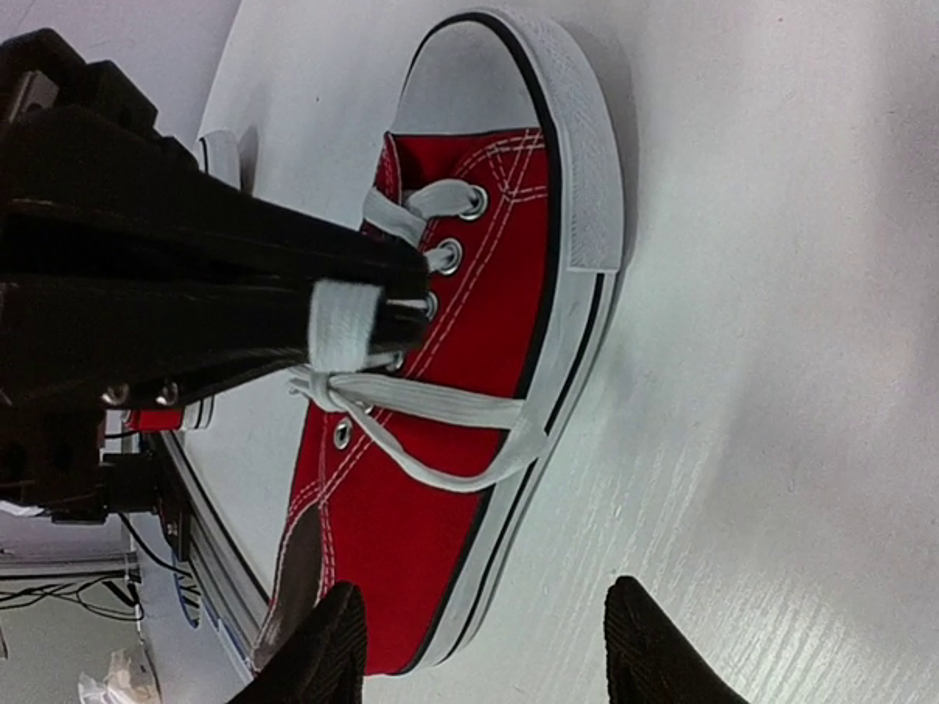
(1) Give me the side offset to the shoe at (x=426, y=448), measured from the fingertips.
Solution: Left 1.9 centimeters
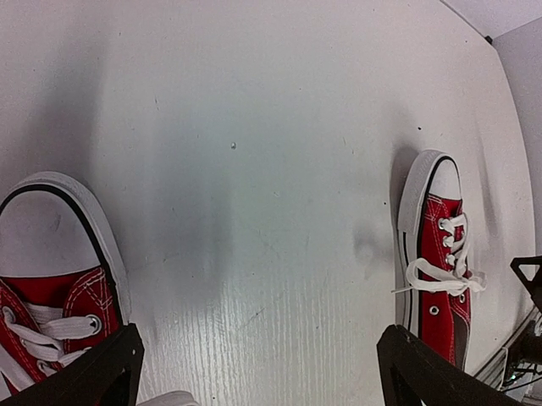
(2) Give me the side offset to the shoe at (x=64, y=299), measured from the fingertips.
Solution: Left 9.1 centimeters
